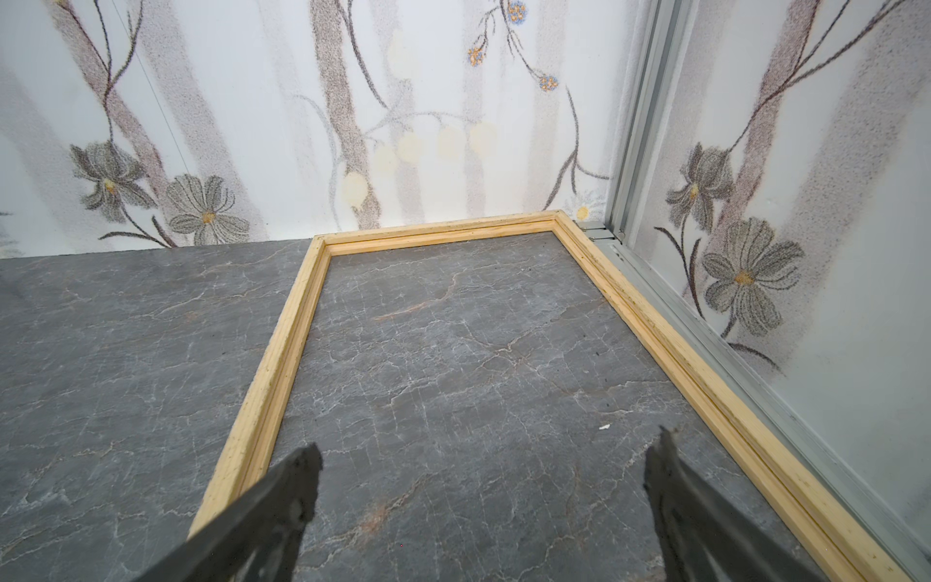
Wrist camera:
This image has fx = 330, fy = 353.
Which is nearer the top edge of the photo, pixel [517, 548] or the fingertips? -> the fingertips
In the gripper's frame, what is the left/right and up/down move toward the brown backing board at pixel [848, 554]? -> 18.7 cm to the right, 10.3 cm down
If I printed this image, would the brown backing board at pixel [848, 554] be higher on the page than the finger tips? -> no
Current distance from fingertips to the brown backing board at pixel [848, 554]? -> roughly 21.5 cm
